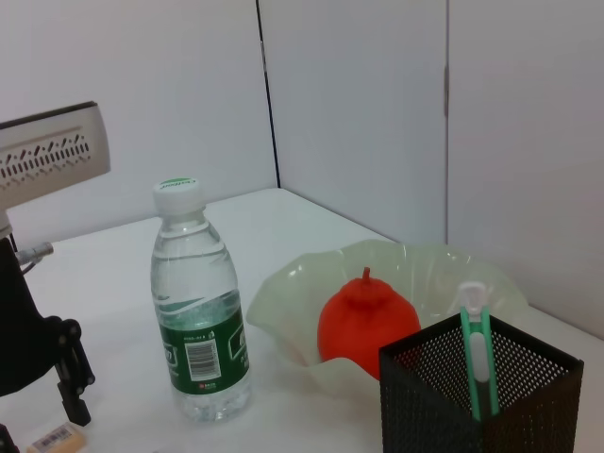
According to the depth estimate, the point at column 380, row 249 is 21.9 inches from the camera.
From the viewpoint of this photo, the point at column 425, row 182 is 24.4 inches away.
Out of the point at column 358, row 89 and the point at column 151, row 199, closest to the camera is the point at column 358, row 89.
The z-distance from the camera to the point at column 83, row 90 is 30.5 inches.
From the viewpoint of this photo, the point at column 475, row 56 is 20.3 inches away.
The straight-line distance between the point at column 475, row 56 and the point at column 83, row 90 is 20.5 inches.
